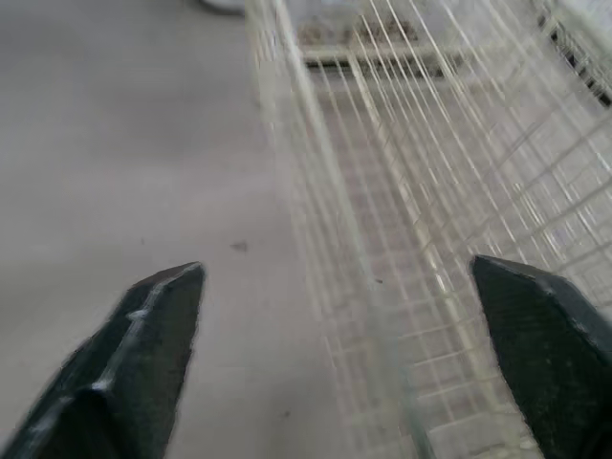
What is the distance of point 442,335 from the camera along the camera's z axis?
0.615ft

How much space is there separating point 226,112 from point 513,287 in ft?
0.68

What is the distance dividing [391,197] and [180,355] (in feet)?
0.55

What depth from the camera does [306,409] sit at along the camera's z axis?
0.16 metres

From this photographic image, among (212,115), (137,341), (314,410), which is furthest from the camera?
(212,115)

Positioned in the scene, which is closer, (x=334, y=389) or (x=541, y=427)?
(x=541, y=427)

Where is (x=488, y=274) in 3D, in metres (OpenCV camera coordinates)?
(0.045, 0.010, 0.093)

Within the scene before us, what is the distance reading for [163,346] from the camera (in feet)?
0.24

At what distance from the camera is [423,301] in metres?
0.20

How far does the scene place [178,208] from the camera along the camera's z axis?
20.3 cm

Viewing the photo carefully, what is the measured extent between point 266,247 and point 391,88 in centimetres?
15.4

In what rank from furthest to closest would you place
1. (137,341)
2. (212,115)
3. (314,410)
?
(212,115), (314,410), (137,341)

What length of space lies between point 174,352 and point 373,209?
15.7 cm

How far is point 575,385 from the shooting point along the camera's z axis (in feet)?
0.21

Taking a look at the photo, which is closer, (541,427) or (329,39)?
(541,427)

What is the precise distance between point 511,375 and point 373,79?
9.16 inches

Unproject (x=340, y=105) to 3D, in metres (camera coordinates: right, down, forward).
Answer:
(0.023, -0.086, 0.251)

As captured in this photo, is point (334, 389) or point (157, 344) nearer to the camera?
point (157, 344)

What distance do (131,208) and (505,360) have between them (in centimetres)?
18.5

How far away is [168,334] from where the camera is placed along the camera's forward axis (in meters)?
0.08

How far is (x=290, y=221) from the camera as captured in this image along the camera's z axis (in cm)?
20.7

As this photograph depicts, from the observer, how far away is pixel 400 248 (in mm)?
208

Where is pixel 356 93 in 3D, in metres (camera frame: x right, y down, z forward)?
(0.034, -0.098, 0.260)
